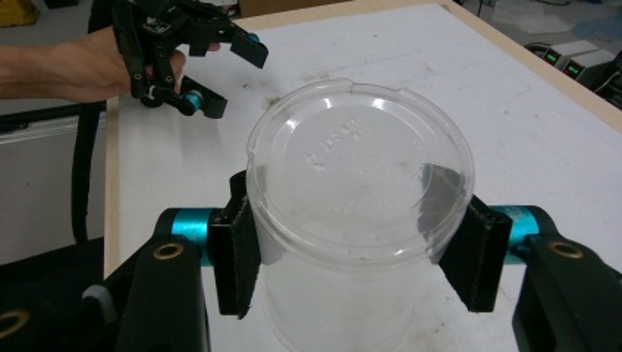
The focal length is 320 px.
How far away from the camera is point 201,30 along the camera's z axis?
12.05 inches

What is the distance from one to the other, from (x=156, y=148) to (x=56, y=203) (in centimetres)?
94.8

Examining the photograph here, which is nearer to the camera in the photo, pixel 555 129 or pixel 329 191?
pixel 329 191

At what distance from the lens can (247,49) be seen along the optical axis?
0.336 m

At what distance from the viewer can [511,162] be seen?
314mm

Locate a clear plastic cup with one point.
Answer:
(360, 220)

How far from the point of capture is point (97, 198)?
100.2cm

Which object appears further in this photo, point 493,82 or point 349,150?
point 493,82

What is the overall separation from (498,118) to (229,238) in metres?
0.369

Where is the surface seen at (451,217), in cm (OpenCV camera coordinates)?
(3.4, 1.0, 7.6)

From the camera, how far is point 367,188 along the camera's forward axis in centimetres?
8.1

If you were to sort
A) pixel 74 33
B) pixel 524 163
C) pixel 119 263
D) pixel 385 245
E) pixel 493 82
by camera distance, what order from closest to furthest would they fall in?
pixel 385 245, pixel 119 263, pixel 524 163, pixel 493 82, pixel 74 33

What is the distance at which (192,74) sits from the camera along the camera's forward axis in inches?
15.72

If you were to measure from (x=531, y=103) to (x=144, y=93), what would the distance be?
0.411m

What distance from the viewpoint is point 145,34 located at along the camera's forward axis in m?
0.266

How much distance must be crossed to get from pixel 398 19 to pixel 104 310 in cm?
54.7

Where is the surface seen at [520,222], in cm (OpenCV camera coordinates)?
(5.2, 1.2, 7.8)

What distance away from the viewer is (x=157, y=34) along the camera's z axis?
0.267 meters
